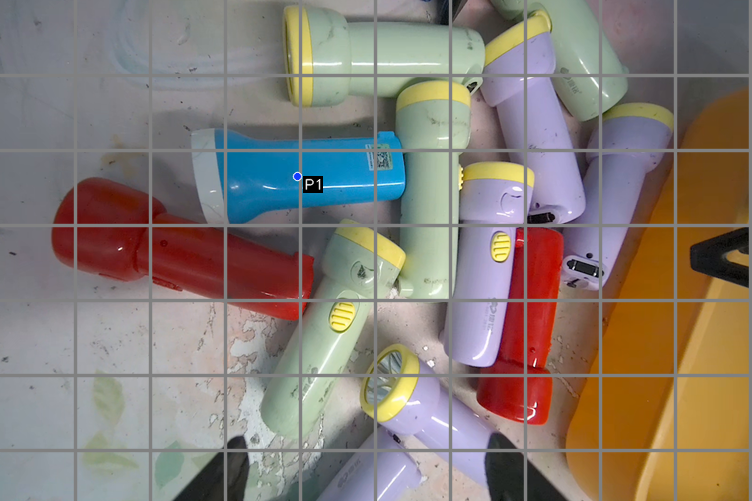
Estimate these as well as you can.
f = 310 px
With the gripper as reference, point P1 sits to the left.
